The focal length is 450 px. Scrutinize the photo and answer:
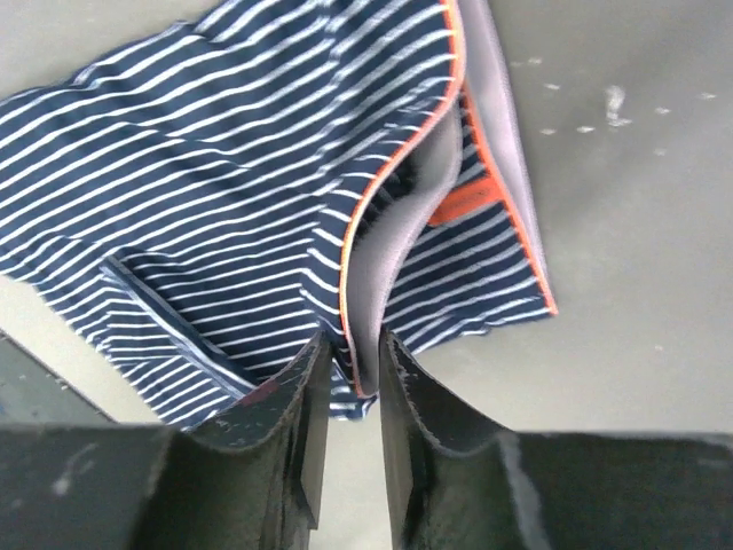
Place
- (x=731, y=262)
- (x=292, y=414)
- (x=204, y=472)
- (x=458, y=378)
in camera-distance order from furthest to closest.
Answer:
1. (x=458, y=378)
2. (x=731, y=262)
3. (x=292, y=414)
4. (x=204, y=472)

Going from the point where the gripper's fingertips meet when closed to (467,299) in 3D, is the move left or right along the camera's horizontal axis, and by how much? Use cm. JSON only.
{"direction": "right", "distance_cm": 4.4}

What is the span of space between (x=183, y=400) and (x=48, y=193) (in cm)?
12.7

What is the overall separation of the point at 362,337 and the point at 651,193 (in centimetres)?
11.1

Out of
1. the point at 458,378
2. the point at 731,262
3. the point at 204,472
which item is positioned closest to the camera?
the point at 204,472

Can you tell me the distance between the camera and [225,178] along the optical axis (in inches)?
6.91

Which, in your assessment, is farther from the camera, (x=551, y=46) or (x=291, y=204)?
(x=291, y=204)

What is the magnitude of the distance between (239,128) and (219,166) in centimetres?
1.9

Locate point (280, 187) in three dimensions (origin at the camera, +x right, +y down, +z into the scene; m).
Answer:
(-0.033, -0.035, 0.174)

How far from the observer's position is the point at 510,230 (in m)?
0.16

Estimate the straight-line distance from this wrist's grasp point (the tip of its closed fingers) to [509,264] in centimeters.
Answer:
6.5

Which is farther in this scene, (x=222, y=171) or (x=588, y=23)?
(x=222, y=171)

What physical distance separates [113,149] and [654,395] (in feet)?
0.80

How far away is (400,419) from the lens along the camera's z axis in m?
0.10

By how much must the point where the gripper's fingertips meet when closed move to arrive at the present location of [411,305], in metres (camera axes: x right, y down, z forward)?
(0.022, -0.009, 0.033)

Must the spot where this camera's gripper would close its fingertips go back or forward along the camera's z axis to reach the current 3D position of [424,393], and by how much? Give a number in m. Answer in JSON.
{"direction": "back", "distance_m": 0.057}

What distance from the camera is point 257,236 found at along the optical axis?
18.7 cm

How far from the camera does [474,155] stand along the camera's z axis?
0.484 ft

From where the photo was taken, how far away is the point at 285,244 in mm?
188

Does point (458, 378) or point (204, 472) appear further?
point (458, 378)

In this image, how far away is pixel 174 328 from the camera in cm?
20.9

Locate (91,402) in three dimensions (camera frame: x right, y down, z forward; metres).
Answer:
(-0.174, 0.078, 0.280)

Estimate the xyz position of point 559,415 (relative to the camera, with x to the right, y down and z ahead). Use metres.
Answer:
(0.088, 0.062, 0.203)

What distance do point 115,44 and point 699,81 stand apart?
0.21 meters

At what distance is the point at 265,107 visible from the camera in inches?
6.23

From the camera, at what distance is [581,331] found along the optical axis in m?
0.18

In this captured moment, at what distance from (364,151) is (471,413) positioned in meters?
0.10
